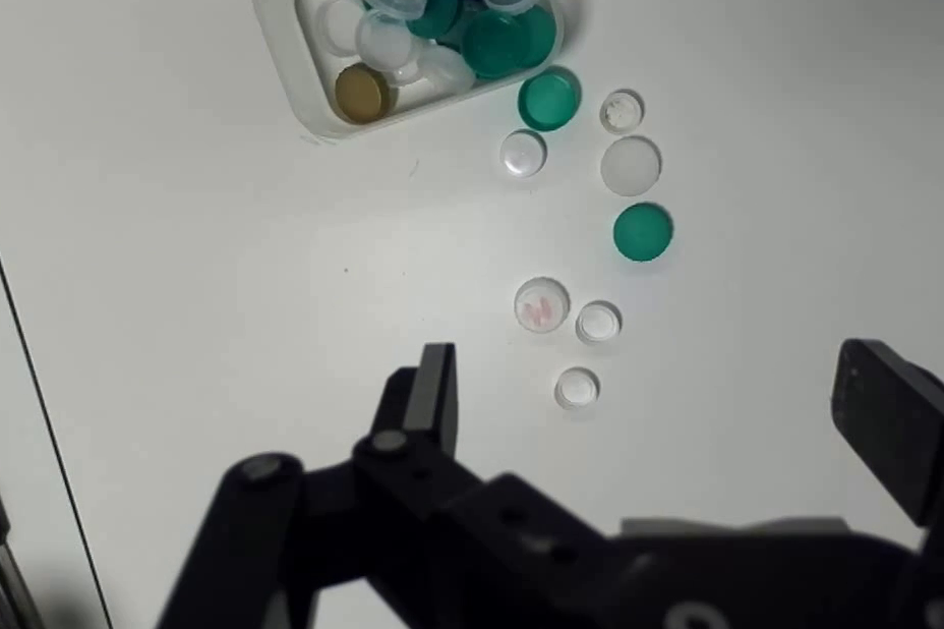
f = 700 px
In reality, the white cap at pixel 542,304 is four centimetres wide.
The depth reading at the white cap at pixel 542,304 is fifty-one centimetres.
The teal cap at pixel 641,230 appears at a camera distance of forty-eight centimetres.
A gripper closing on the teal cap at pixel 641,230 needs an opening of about four centimetres.
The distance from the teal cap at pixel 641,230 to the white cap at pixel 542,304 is nine centimetres.
